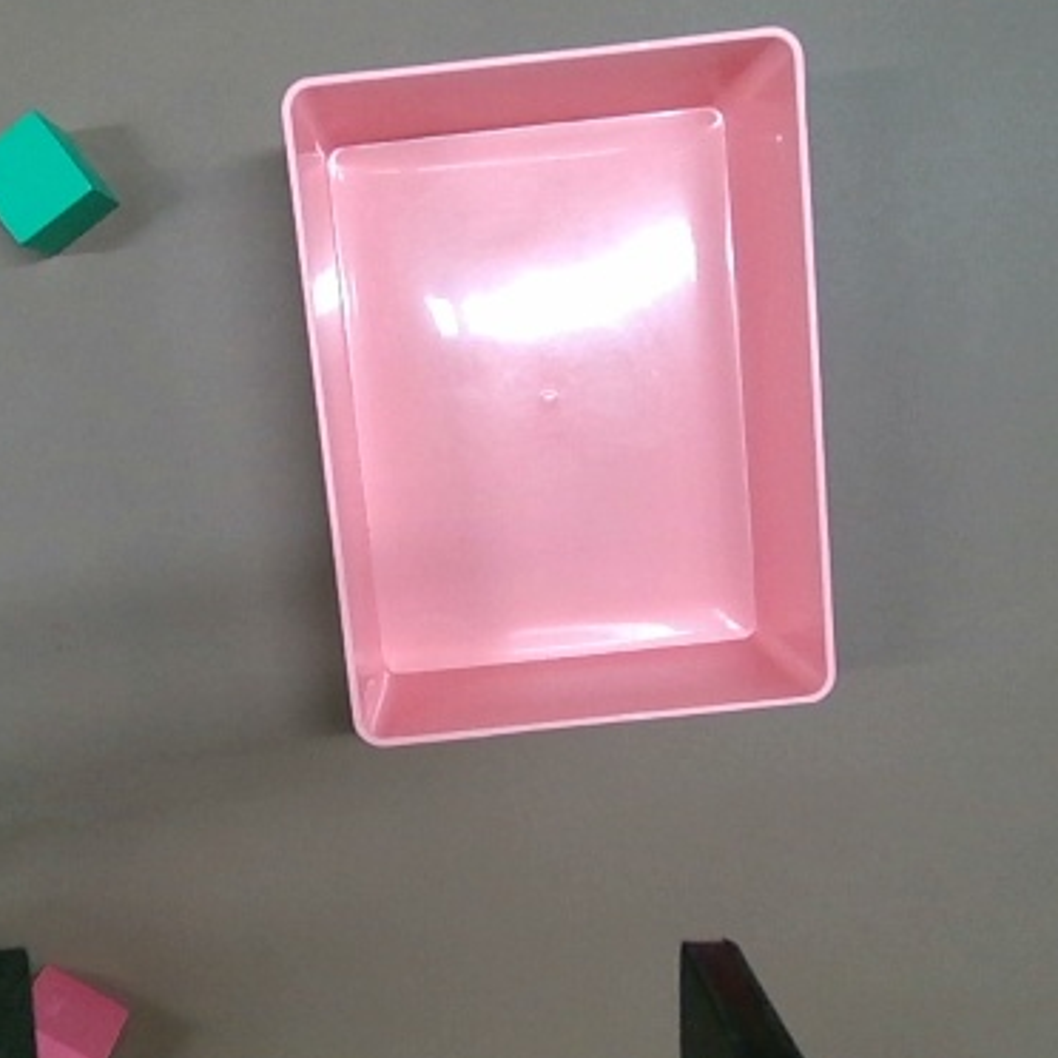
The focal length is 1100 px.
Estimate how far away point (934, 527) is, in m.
0.628
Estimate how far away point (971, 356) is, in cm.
61.3
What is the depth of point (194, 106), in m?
0.598
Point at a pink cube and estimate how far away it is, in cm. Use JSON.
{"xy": [78, 1022], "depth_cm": 64.8}
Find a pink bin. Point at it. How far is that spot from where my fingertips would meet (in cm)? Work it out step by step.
Where the fingertips would meet: at (358, 959), depth ≈ 16.4 cm
Pink bin: at (558, 277), depth ≈ 60.8 cm
Forward = object depth - fingertip depth = 60.8 - 16.4 = 44.4 cm
Right of the fingertips ≈ 8.2 cm
Down from the fingertips ≈ -21.6 cm
Straight-line distance = sqrt(forward^2 + right^2 + down^2) = sqrt(44.4^2 + 8.2^2 + (-21.6)^2) = 50.1 cm
